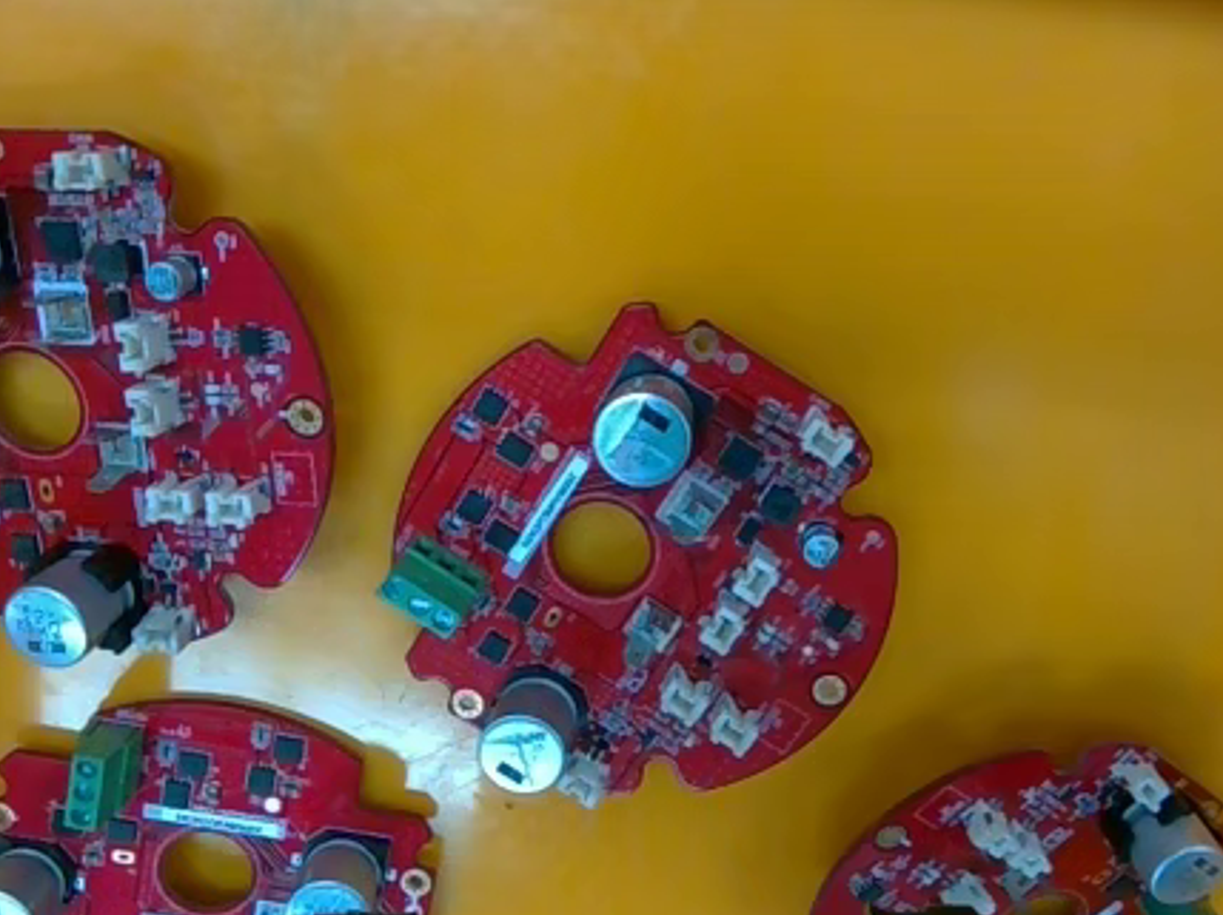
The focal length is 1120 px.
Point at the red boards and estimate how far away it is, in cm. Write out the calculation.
Location: (645, 548)
Endpoints: (415, 640), (857, 481)
Span in the image = √((857 − 415)² + (640 − 481)²) = 470 px
True span ≈ 8.8 cm
Depth = focal length × true span / span in the image = 1120 × 8.8 / 470 = 21.0 cm
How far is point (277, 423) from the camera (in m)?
0.186
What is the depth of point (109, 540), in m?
0.199
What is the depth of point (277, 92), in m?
0.182
